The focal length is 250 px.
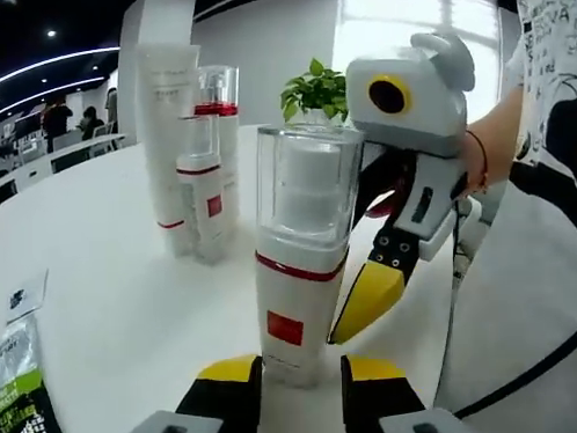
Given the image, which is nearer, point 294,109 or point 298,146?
point 298,146

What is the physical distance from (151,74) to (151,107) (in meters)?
0.025

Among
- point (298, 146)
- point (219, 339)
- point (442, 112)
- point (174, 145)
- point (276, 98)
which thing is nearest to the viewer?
point (298, 146)

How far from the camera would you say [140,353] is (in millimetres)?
113

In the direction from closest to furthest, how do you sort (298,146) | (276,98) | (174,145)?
(298,146), (174,145), (276,98)

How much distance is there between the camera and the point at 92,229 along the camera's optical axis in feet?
0.794

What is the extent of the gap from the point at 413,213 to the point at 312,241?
83 mm

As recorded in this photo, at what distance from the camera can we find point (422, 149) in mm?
138

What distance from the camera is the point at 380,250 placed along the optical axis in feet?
0.400

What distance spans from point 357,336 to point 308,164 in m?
0.123

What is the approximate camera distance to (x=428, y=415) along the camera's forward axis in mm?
46

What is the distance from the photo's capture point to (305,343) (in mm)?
92

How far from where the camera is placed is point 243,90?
8.922ft

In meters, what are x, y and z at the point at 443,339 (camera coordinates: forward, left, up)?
(0.131, -0.110, -0.084)

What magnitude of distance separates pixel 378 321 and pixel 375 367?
7.6 cm

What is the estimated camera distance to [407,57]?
0.107 meters

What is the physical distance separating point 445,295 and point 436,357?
0.235 ft

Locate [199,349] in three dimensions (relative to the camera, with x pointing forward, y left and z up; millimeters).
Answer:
(124, 54, -78)

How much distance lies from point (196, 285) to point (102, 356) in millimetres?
93

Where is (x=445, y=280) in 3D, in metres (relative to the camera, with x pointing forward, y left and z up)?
(0.192, -0.149, -0.057)

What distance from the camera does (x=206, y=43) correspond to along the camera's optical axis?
272.9 centimetres

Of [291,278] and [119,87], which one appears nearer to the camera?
[291,278]

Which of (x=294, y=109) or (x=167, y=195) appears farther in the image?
(x=294, y=109)
